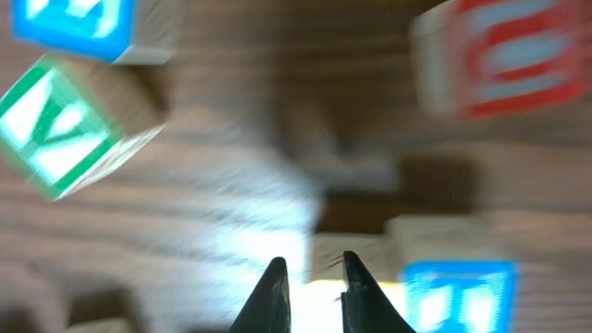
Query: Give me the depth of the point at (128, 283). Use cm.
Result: Roughly 14.5 cm.
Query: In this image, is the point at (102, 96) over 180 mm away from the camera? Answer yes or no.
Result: No.
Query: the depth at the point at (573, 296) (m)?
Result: Roughly 0.130 m from the viewpoint.
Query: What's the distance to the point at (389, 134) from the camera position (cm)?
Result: Around 12.0 cm.
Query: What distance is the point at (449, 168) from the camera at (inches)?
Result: Roughly 4.8 in.
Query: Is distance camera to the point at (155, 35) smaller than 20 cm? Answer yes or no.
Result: Yes.
